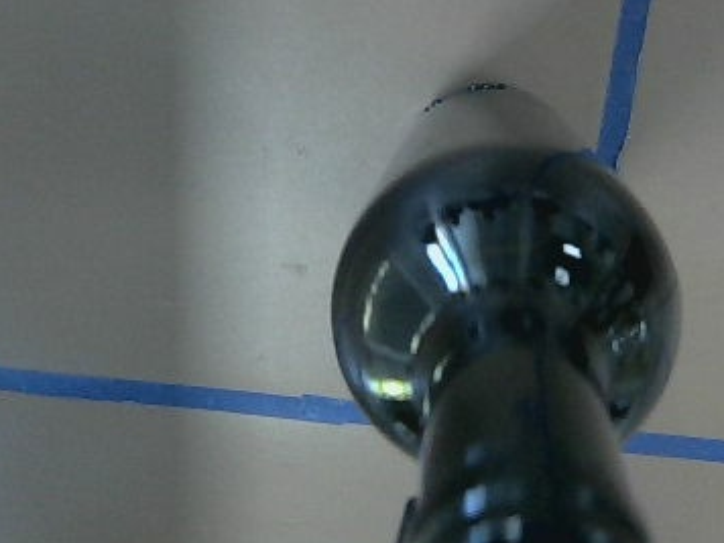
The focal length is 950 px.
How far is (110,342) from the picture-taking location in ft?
1.23

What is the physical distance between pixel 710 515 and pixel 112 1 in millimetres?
302

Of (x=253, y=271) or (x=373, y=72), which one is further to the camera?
(x=253, y=271)

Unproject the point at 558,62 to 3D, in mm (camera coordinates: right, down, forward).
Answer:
(68, -73, 323)

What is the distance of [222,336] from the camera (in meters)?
0.37

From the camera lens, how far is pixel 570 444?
0.13 meters

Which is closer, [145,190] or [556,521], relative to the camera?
[556,521]

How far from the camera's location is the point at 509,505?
0.12 meters

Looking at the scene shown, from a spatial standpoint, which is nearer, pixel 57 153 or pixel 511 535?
pixel 511 535

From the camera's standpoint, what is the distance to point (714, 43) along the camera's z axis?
1.035 feet

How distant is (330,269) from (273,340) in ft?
0.12

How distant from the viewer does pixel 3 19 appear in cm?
33.6

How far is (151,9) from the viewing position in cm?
33.0

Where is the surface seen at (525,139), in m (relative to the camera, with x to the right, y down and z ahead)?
(0.036, -0.029, 0.207)

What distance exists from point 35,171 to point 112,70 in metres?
0.05

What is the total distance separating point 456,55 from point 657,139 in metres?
0.08

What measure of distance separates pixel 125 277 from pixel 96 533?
0.377 ft

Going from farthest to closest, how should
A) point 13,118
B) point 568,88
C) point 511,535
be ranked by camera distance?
point 13,118
point 568,88
point 511,535

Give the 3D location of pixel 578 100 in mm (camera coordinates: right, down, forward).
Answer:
(76, -60, 327)

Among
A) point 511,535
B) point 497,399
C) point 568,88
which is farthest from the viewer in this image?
point 568,88

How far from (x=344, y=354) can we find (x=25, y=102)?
205mm

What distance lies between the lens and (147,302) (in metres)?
0.37

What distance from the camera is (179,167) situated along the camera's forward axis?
0.35 m
